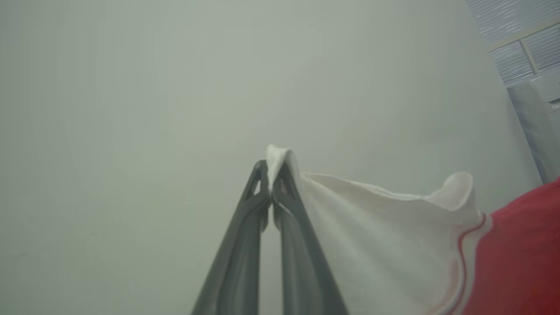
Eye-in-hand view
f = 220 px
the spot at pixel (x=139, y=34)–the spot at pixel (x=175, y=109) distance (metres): 0.20
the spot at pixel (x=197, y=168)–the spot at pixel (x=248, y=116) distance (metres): 0.16
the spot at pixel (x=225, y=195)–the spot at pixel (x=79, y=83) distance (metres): 0.41
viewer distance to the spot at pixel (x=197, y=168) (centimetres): 47
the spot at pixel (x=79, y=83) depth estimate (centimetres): 46
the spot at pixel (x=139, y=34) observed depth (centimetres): 49
